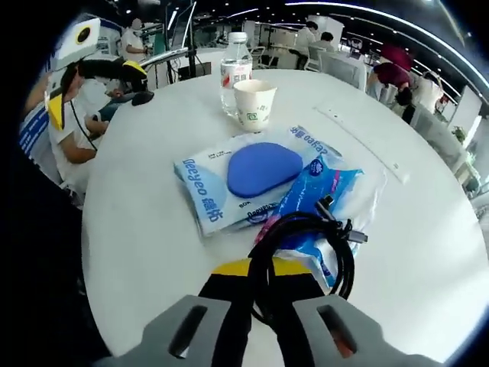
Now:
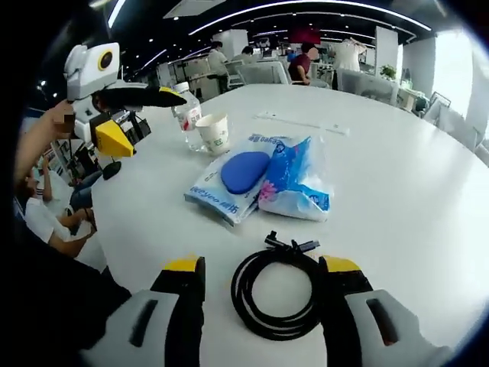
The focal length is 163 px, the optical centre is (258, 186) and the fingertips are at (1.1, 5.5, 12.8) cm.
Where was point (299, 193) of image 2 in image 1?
[311, 259]
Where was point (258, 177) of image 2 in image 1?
[275, 185]
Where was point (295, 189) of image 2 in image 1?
[307, 251]
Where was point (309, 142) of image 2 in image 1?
[356, 178]
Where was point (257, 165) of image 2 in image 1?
[281, 169]
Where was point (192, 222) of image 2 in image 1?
[169, 201]
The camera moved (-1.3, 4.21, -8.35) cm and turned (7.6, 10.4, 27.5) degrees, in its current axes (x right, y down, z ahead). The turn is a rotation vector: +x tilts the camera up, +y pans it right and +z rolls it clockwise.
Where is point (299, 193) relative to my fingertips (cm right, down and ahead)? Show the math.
In image 1: (311, 259)
Lens distortion: significant, but it mostly cancels in the depth
Corrected for the turn = (311, 259) rotated by (-7.6, -10.4, -27.5) degrees = (315, 254)
Shift in y = 254 - 193 = 61 px
Pixels from centre = 254 - 186 = 68 px
Depth = (focal length × move down - pixels from centre × move ahead) / shift = (163 × 4.21 - 68 × (-8.35)) / 61 = (686.23 - (-567.8)) / 61 = 1254.03 / 61 = 20.6 cm
Right of the camera ≈ 5.4 cm
Down from the camera ≈ 0.9 cm
Offset = (right, down, depth) - fingertips = (5.4, 0.9, 20.6) - (1.1, 5.5, 12.8) = (4.3, -4.6, 7.8) cm
Between the fingers? no
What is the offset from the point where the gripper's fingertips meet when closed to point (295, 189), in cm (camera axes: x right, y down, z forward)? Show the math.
In image 1: (307, 251)
Lens distortion: small
Corrected for the turn = (307, 251) rotated by (-7.6, -10.4, -27.5) degrees = (308, 249)
Shift in y = 249 - 189 = 60 px
Pixels from centre = 249 - 186 = 63 px
Depth = (focal length × move down - pixels from centre × move ahead) / shift = (163 × 4.21 - 63 × (-8.35)) / 60 = (686.23 - (-526.05)) / 60 = 1212.28 / 60 = 20.2 cm
Right of the camera = (x - centre x) × depth / focal length = (295 - 258) × 20.2 / 163 = 4.6 cm
Down from the camera = (y - centre y) × depth / focal length = (189 - 186) × 20.2 / 163 = 0.4 cm
Offset = (right, down, depth) - fingertips = (4.6, 0.4, 20.2) - (1.1, 5.5, 12.8) = (3.5, -5.1, 7.4) cm
Between the fingers? no
